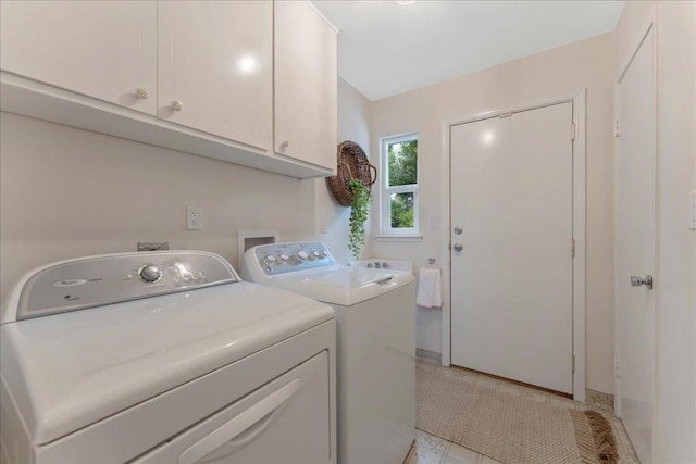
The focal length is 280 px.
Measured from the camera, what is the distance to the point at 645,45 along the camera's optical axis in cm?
130

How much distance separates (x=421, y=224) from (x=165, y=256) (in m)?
2.00

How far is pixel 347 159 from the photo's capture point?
234cm

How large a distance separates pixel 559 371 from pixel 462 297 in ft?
2.52

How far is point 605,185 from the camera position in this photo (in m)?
1.84

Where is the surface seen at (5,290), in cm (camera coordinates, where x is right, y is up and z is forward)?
(-103, -18, 85)

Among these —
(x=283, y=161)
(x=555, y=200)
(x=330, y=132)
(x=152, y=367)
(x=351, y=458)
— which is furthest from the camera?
(x=555, y=200)

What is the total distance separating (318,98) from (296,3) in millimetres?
439

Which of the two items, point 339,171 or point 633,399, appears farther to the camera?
point 339,171

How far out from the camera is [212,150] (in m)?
1.25

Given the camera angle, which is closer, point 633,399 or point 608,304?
point 633,399

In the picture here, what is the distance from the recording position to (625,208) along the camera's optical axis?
1.60m

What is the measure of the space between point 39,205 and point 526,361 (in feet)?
9.11

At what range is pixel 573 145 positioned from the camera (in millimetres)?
1934

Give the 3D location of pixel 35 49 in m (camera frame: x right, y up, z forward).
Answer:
(-0.78, 0.46, 0.71)

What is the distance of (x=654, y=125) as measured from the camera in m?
1.21

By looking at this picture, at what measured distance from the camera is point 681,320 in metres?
0.96

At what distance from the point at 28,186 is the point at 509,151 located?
2605 mm

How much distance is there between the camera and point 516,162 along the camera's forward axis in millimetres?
2125

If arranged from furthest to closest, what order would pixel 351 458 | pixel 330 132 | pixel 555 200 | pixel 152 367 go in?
pixel 555 200
pixel 330 132
pixel 351 458
pixel 152 367

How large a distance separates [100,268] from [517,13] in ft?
7.88

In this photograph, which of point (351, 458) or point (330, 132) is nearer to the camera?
point (351, 458)

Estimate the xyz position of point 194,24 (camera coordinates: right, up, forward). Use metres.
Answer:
(-0.55, 0.74, 1.01)
